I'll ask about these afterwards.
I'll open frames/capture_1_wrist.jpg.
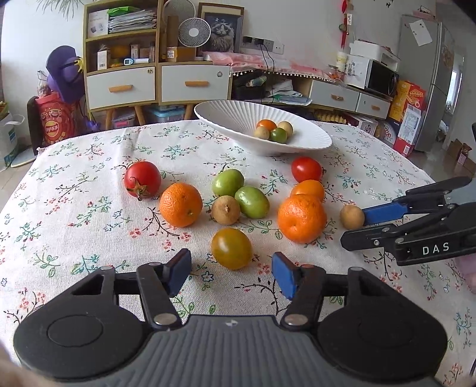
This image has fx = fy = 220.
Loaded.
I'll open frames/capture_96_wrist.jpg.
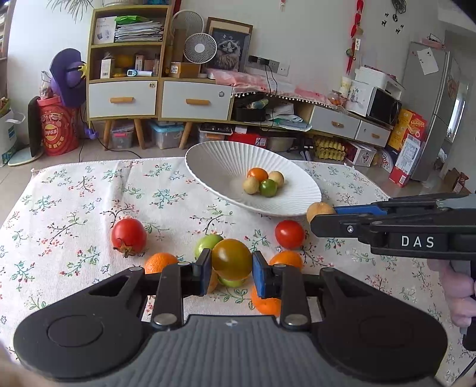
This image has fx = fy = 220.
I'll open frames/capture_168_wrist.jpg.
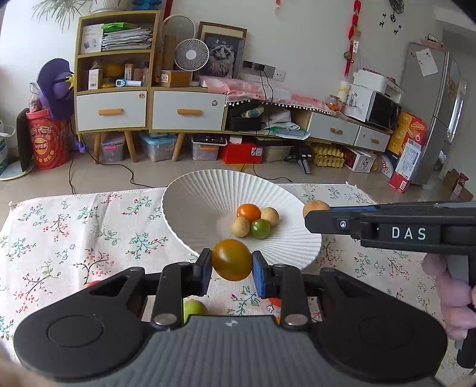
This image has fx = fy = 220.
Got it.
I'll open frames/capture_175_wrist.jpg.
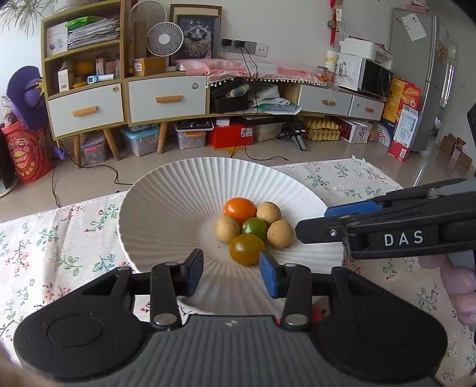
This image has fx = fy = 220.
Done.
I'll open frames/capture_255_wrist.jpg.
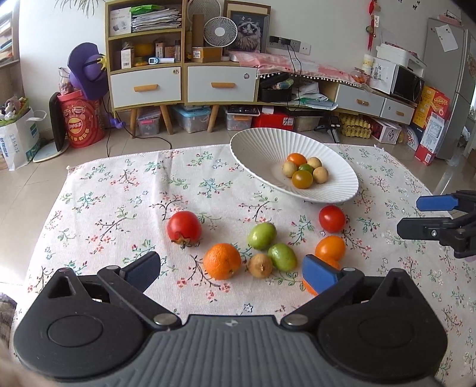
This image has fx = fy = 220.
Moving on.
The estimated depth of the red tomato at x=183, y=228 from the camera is 228 mm.
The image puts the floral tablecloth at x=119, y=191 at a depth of 307 mm.
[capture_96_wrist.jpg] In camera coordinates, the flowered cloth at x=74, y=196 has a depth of 269 mm.
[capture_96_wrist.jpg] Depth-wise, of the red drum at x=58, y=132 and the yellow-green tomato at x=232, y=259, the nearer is the yellow-green tomato.
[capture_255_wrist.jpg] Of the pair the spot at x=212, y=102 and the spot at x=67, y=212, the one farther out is the spot at x=212, y=102.
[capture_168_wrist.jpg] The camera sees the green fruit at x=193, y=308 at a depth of 179 mm.
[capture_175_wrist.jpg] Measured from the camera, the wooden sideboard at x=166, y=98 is 871 mm away.
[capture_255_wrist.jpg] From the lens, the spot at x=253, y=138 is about 365 mm away.
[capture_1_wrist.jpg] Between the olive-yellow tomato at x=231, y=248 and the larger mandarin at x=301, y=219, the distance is 59 mm.
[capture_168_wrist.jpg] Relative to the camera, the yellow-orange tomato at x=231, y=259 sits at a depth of 148 mm.
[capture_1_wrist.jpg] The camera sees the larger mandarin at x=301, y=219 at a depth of 165 mm.
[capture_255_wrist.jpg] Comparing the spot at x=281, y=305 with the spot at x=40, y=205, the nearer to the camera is the spot at x=281, y=305.
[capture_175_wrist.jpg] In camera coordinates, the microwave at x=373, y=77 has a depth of 1140 mm.
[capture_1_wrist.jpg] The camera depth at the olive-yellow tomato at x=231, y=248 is 149 mm.
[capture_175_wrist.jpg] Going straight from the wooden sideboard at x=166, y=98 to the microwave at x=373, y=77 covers 1390 mm.
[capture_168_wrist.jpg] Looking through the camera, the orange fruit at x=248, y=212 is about 297 mm away.
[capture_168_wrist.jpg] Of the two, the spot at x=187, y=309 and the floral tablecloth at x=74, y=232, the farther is the floral tablecloth at x=74, y=232.
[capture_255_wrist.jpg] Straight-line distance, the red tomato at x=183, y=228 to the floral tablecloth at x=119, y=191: 151 mm.
